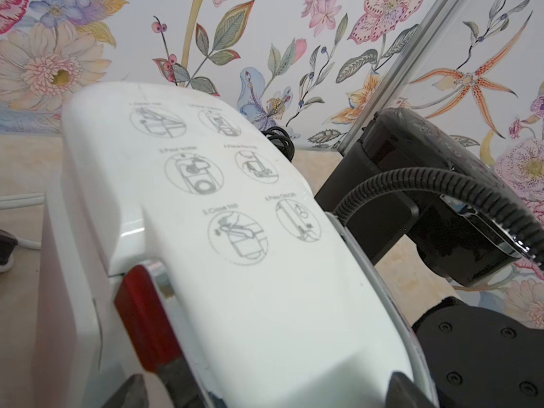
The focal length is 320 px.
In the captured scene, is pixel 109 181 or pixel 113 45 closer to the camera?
pixel 109 181

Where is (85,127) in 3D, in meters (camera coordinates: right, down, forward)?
(-0.075, -0.028, 0.129)

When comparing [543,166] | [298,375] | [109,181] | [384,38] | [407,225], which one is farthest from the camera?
[384,38]

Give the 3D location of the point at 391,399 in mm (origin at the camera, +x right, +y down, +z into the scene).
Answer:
(34, 53, 92)

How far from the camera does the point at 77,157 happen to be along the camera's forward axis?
123 millimetres

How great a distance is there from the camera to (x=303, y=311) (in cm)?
10.6

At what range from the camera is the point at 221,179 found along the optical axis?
0.137m

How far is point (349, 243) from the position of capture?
14.5 cm

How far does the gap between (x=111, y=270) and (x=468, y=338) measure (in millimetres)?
156

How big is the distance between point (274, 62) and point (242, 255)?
0.515 m

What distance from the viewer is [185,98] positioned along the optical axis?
0.174 metres

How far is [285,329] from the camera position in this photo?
97 mm

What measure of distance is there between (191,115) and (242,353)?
0.116 meters

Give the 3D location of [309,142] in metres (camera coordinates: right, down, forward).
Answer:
(0.090, -0.137, 0.779)

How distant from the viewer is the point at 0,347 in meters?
0.253

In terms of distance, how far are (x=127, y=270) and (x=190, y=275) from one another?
23mm

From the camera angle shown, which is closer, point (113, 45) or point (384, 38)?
point (113, 45)

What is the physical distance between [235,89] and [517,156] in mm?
530

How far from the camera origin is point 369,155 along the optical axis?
0.348 metres

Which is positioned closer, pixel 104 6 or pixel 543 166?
pixel 104 6

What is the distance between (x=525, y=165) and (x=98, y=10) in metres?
0.717

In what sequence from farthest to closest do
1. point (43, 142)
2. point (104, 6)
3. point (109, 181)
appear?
point (43, 142)
point (104, 6)
point (109, 181)

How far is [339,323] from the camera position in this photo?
10.8cm
